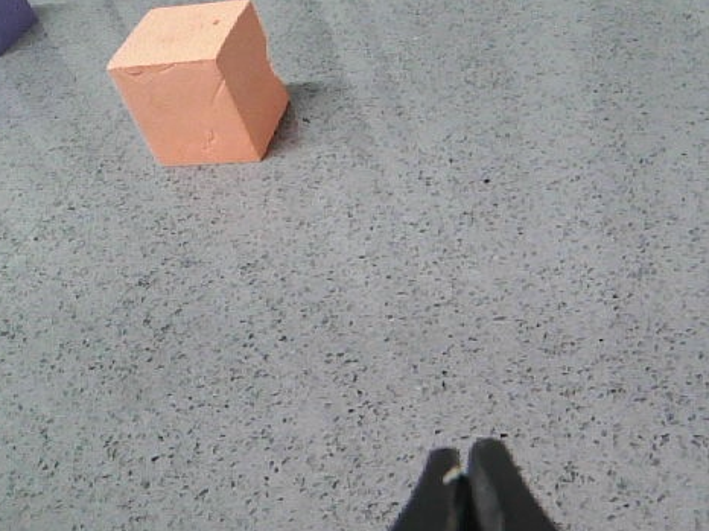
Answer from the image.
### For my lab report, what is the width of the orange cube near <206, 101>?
7.7 cm.

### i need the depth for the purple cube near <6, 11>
55.4 cm.

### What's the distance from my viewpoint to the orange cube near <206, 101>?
38.4 cm.

